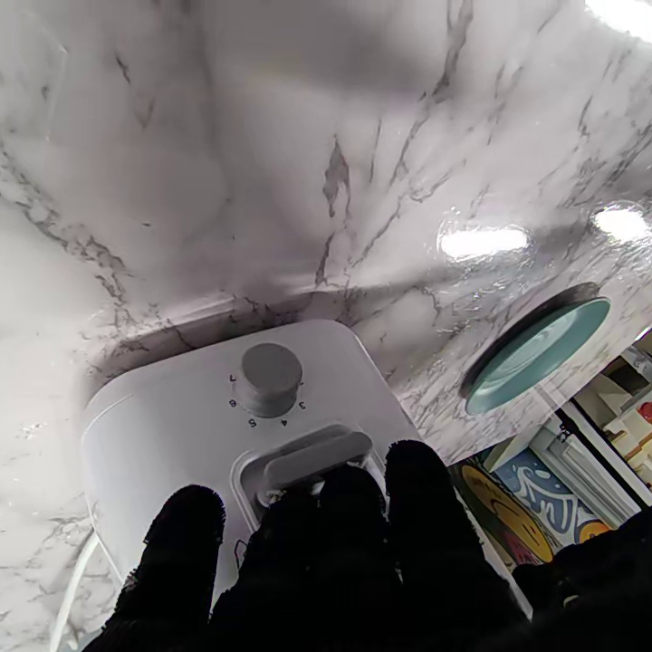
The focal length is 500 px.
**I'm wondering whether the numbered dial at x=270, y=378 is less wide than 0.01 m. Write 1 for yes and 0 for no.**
0

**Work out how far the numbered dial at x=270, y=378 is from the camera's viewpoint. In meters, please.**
About 0.192 m.

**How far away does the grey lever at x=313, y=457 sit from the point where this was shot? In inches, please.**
About 7.3 in.

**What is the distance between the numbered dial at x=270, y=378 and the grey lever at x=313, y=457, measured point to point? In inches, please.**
About 1.3 in.

